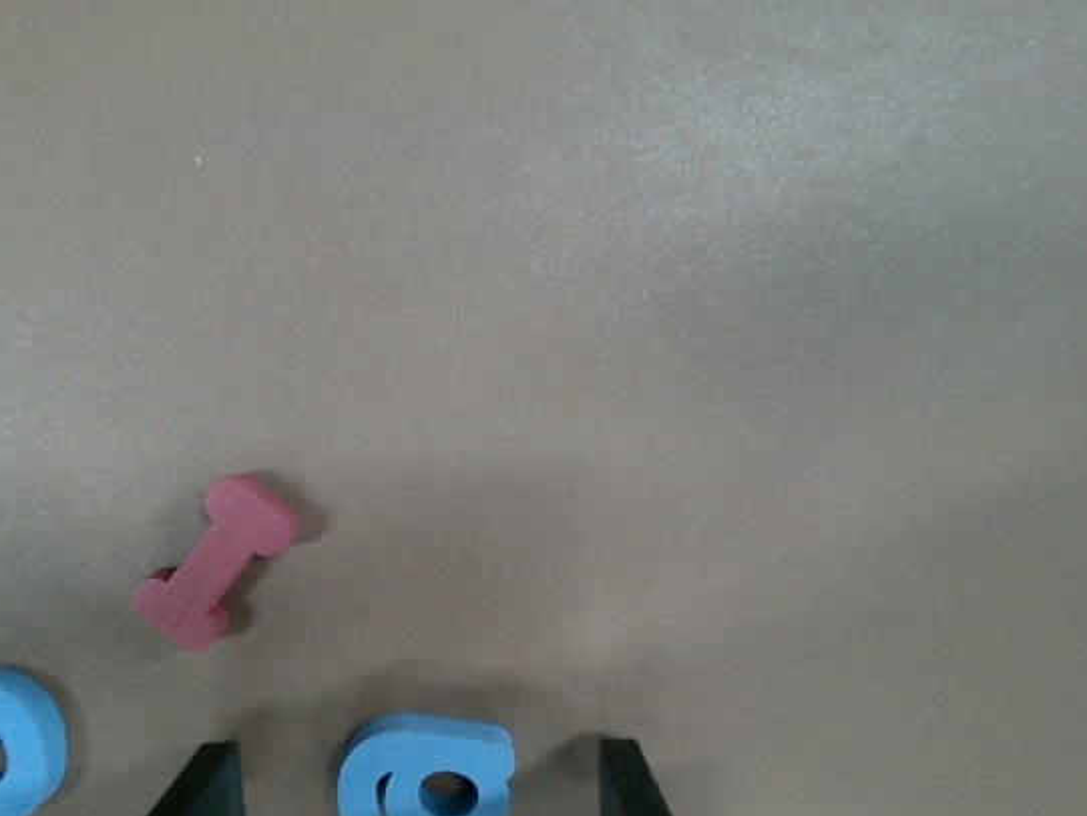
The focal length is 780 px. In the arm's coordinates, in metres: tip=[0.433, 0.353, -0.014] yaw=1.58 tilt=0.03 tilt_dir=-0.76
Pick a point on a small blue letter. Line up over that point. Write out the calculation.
Small blue letter: at (426, 778)
Where the gripper would land: (419, 768)
Gap right in the picture ~ 0.002 m
Gap up in the picture ~ 0.002 m
Picture right, in the arm's axes = (cos(yaw), sin(yaw)) = (cos(1.58), sin(1.58)) = (-0.009, 1.000)
Picture up, in the arm's axes = (-sin(yaw), cos(yaw)) = (-1.000, -0.009)
Move = gap right * picture right + gap up * picture up = 0.002 * (-0.009, 1.000) + 0.002 * (-1.000, -0.009) = (-0.002, 0.002) m
Target = tip + move = (0.433, 0.353) + (-0.002, 0.002) = (0.431, 0.355) m
Distance to move = sqrt((-0.002)**2 + 0.002**2) = 0.003 m
Lined up before moving (within 0.02 m)? 0.003 < 0.02, so yes
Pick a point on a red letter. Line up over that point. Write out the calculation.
Red letter: at (220, 565)
Where the gripper would land: (419, 768)
Gap right in the picture ~ -0.035 m
Gap up in the picture ~ 0.047 m
Picture right, in the arm's axes = (cos(yaw), sin(yaw)) = (cos(1.58), sin(1.58)) = (-0.009, 1.000)
Picture up, in the arm's axes = (-sin(yaw), cos(yaw)) = (-1.000, -0.009)
Move = gap right * picture right + gap up * picture up = -0.035 * (-0.009, 1.000) + 0.047 * (-1.000, -0.009) = (-0.047, -0.035) m
Target = tip + move = (0.433, 0.353) + (-0.047, -0.035) = (0.386, 0.318) m
Distance to move = sqrt((-0.047)**2 + (-0.035)**2) = 0.059 m
Lined up before moving (within 0.02 m)? 0.059 >= 0.02, so no
